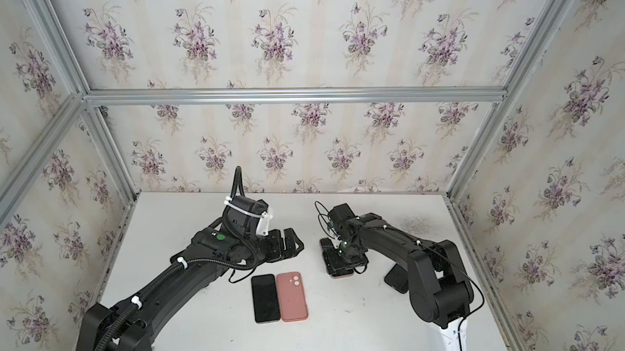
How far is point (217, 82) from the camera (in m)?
1.010
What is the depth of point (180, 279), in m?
0.516
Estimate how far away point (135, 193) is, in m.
1.248
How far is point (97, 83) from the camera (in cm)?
101.0
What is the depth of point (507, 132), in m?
1.022
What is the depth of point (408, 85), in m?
1.011
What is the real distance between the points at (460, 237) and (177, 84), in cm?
103.0
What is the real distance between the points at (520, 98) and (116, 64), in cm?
115.4
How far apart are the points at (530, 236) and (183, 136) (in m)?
1.082
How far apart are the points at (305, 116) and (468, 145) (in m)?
0.565
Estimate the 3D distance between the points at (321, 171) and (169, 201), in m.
0.564
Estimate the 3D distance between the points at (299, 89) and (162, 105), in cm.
42.7
